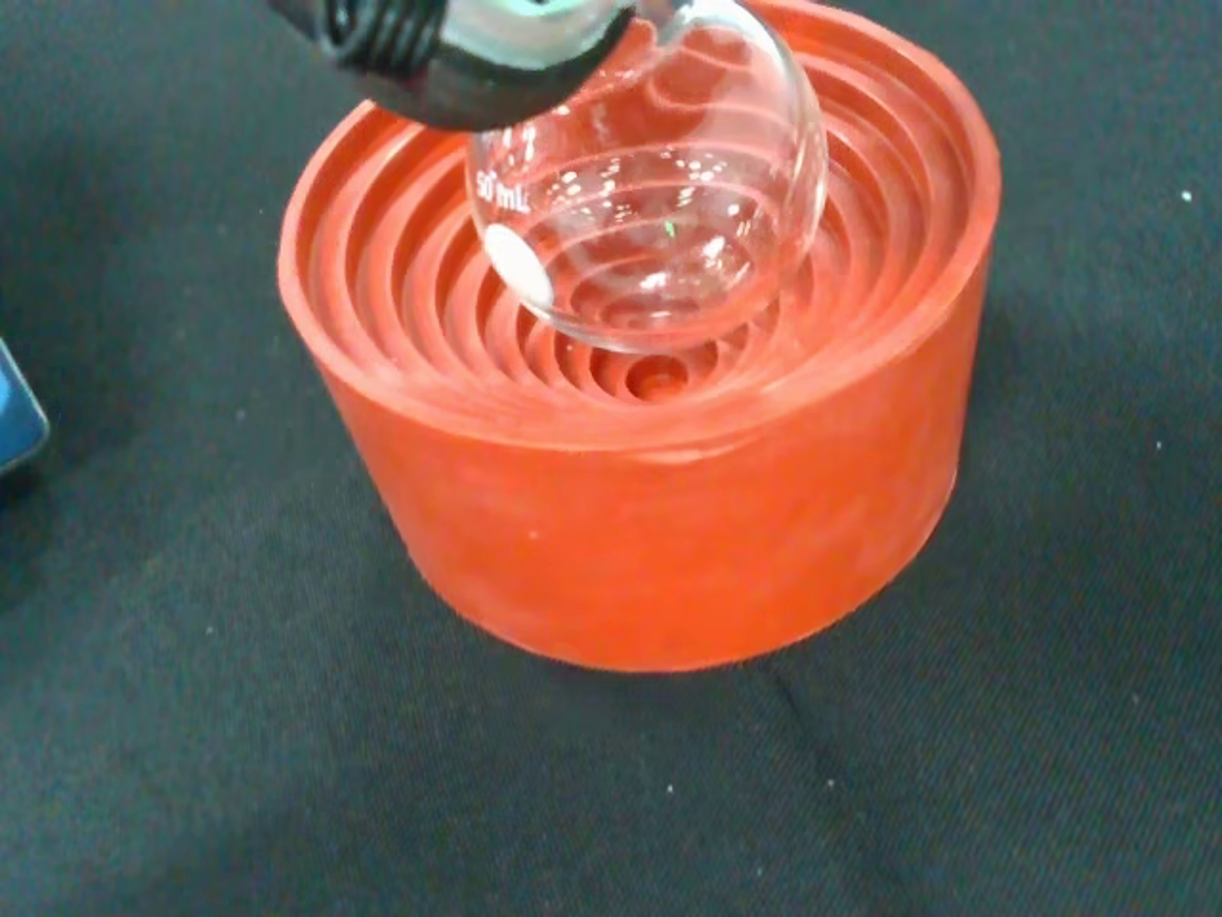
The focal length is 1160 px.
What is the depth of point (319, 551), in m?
0.186
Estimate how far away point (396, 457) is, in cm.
14.5
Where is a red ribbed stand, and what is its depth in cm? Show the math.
Pixel: (684, 511)
Endpoints: (352, 433), (986, 270)
Size in pixels = √((986 − 352)² + (433 − 270)²) = 655 px
Physical size ≈ 8.1 cm
Depth = focal length × physical size ÷ size in pixels = 1160 × 8.1 ÷ 655 = 14.3 cm
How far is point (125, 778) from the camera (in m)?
0.164
